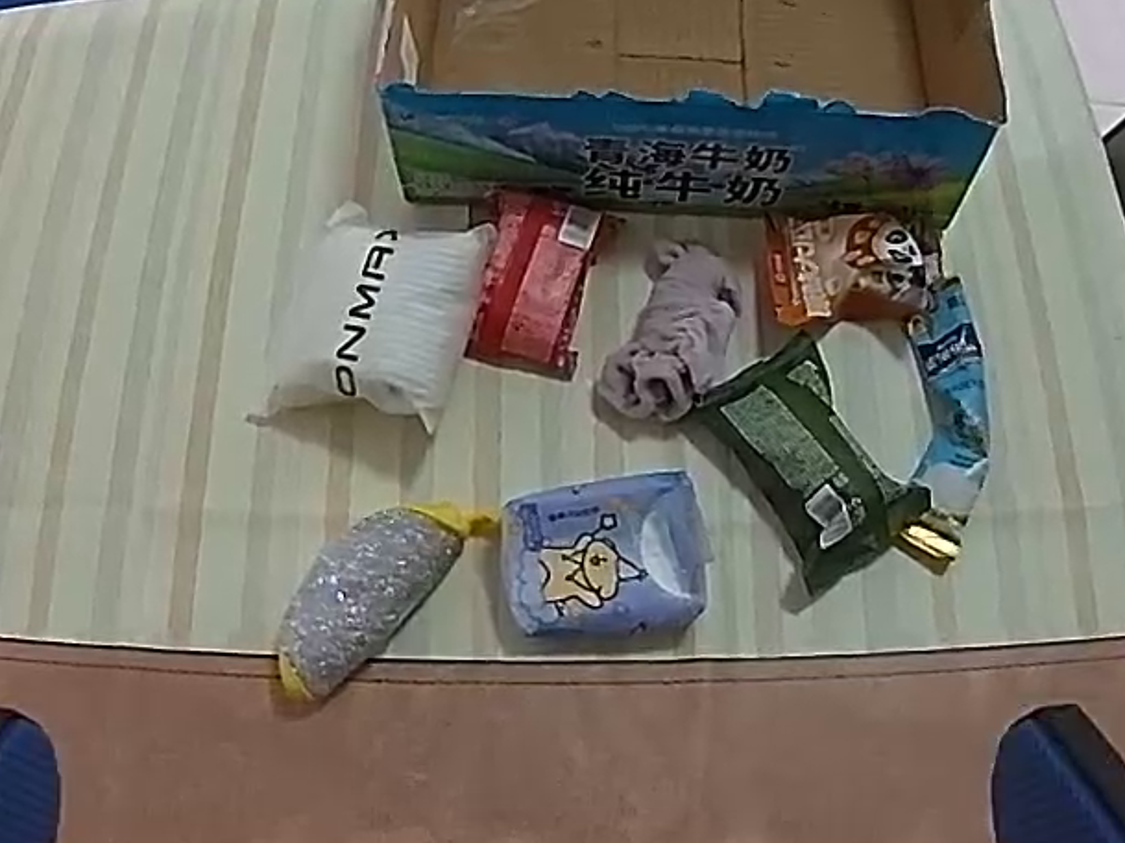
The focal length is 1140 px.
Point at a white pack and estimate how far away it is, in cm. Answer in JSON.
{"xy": [370, 326], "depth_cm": 56.9}
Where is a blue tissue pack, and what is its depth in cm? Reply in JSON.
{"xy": [604, 555], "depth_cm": 54.7}
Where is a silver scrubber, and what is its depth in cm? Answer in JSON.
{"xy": [355, 596], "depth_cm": 54.2}
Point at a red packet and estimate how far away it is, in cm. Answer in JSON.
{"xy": [540, 280], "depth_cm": 61.7}
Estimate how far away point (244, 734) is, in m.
0.545
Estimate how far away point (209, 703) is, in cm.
55.2
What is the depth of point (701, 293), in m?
0.616
